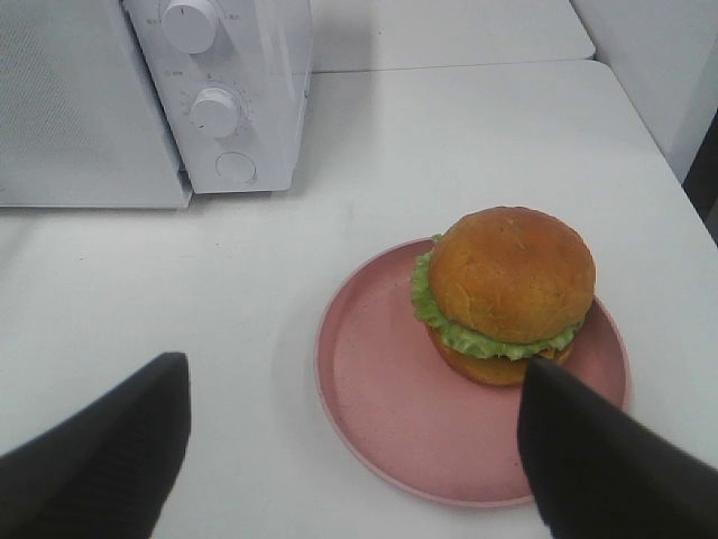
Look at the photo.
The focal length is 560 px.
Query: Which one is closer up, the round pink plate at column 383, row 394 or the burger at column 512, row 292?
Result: I'd say the burger.
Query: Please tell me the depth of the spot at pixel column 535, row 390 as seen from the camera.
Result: Close to 11.4 centimetres.
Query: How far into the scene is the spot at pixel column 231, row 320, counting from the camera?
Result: It's 44.5 centimetres away.
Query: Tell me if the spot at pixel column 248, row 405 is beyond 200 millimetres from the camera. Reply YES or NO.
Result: YES
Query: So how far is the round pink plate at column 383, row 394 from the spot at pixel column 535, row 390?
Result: ~28.3 centimetres
